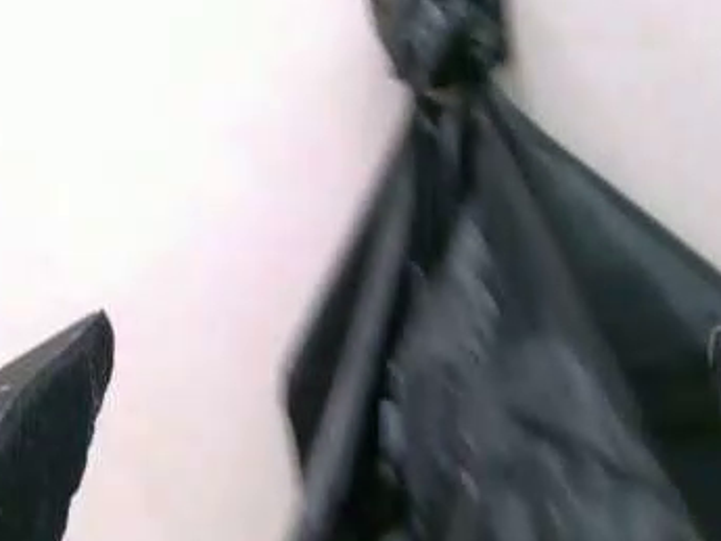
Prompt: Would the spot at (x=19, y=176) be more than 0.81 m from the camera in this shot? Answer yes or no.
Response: No.

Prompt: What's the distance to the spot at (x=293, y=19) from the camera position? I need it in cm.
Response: 44.2 cm.

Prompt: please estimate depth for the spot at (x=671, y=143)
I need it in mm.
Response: 360 mm.

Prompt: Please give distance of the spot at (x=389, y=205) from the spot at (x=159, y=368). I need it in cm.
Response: 23.2 cm.

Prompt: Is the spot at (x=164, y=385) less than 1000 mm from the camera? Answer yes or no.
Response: Yes.

